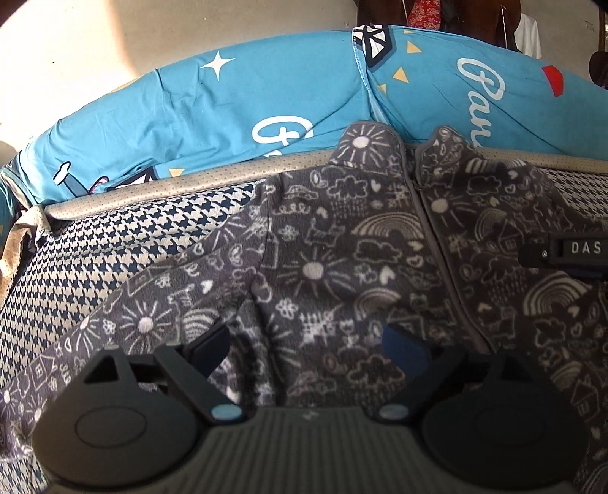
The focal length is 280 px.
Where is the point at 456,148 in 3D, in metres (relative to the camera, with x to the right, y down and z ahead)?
(0.161, -0.125, 0.263)

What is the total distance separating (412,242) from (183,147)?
31.6 centimetres

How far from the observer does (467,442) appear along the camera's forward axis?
0.146 feet

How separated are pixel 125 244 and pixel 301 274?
0.776 feet

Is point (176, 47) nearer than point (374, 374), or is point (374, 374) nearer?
point (374, 374)

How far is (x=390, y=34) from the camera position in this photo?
0.27 metres

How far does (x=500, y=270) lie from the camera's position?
203mm

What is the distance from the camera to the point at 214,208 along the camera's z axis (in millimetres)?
311

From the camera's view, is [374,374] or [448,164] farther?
[448,164]

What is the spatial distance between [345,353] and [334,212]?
0.427 ft

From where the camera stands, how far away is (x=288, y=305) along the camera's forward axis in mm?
204

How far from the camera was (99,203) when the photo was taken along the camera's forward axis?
1.114ft

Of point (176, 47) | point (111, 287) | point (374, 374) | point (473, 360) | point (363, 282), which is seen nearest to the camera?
point (473, 360)

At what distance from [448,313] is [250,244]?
0.553 ft

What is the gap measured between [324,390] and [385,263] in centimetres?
11.0

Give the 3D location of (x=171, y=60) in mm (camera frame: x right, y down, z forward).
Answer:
(-421, -618, 624)

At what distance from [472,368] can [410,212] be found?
19.6 centimetres

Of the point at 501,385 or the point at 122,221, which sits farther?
the point at 122,221

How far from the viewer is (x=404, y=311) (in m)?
0.20

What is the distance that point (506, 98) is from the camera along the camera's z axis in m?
0.29

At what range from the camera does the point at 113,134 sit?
321 mm

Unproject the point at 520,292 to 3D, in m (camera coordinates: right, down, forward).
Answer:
(0.181, 0.025, 0.195)

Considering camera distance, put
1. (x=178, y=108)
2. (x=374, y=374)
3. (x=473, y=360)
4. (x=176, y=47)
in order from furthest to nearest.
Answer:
1. (x=176, y=47)
2. (x=178, y=108)
3. (x=374, y=374)
4. (x=473, y=360)
